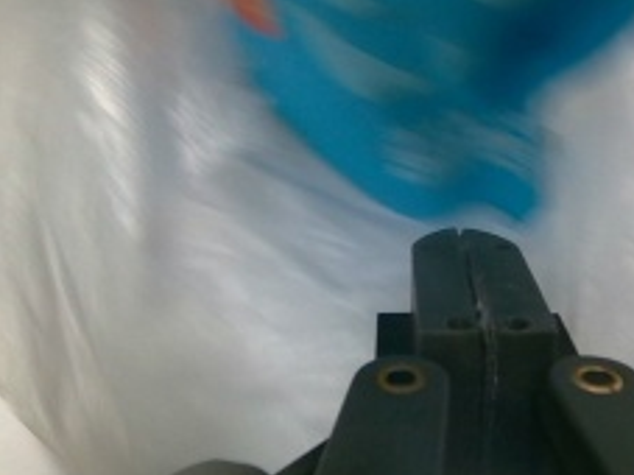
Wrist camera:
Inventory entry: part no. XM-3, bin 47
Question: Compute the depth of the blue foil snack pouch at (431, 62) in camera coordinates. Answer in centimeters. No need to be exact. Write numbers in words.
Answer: Ten centimetres

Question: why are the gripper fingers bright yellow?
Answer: They aren't, they're black or dark grey.

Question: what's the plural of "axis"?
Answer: Axes

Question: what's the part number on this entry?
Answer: The part number is XM-3.

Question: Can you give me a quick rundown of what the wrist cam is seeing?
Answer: A dark gripper with its jaws closed is at the lower right, in front of a wrinkled, whitish, plastic-like sheet. Beyond the tips is a blurry, shiny blue object, with a small orange-red patch near the top of the frame. The background is out of focus or motion-blurred.

